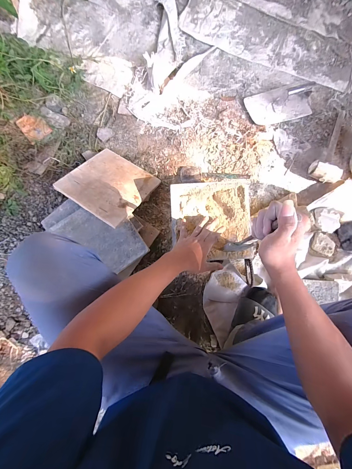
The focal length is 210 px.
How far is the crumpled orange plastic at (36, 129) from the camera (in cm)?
77.1
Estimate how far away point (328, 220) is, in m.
0.70
